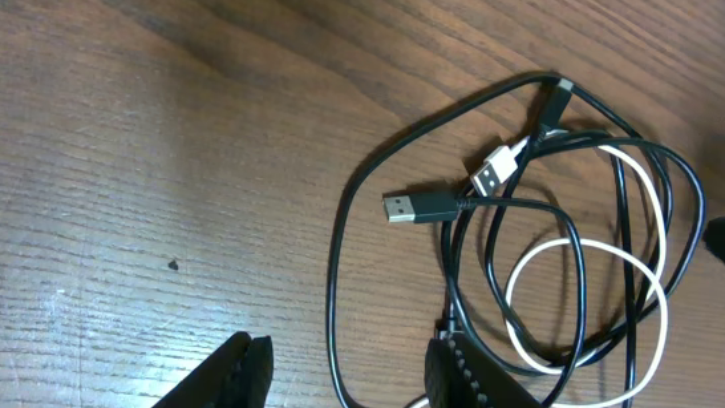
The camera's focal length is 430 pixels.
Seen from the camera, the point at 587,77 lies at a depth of 9.3 in.
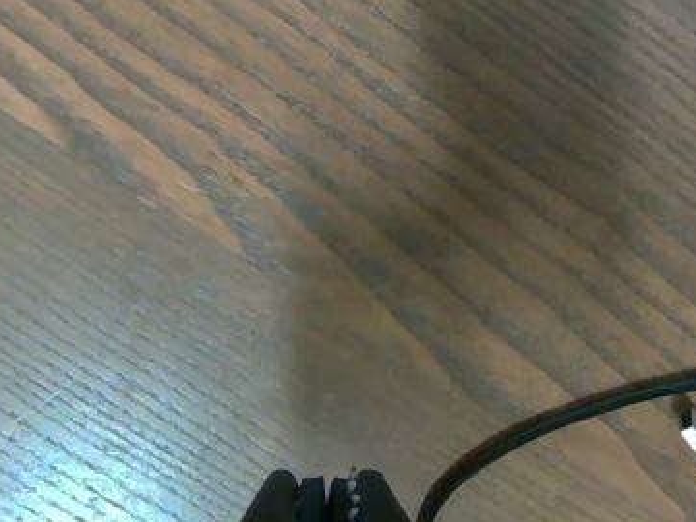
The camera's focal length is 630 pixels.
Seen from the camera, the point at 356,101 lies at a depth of 7.6 in.
